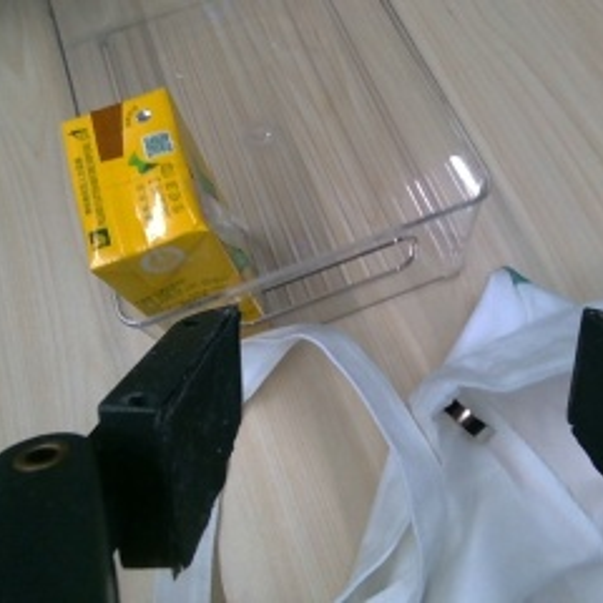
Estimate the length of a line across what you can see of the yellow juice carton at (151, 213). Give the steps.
Physical span: about 7.4 cm
Endpoints: (112, 107), (185, 302)
Apparent span = sqrt((185 - 112)^2 + (302 - 107)^2) = 208 px
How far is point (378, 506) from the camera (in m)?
0.224
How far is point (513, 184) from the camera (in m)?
0.306
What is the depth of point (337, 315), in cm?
28.2
